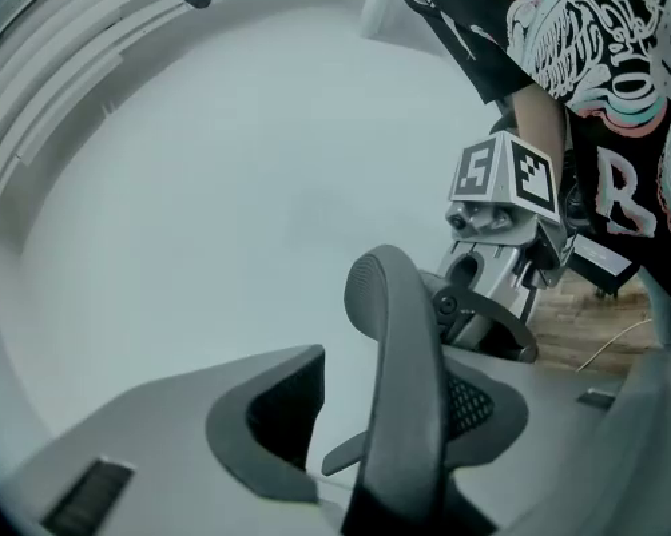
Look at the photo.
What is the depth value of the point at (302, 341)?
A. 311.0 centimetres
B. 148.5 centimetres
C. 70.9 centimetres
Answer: C
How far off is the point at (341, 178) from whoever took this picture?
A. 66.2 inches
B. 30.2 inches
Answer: B
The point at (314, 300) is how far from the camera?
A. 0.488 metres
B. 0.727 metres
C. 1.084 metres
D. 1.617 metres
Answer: B
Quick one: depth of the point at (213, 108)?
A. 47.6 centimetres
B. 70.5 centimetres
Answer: B
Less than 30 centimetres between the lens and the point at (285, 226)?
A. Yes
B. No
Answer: B
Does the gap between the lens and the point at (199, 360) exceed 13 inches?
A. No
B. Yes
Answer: B
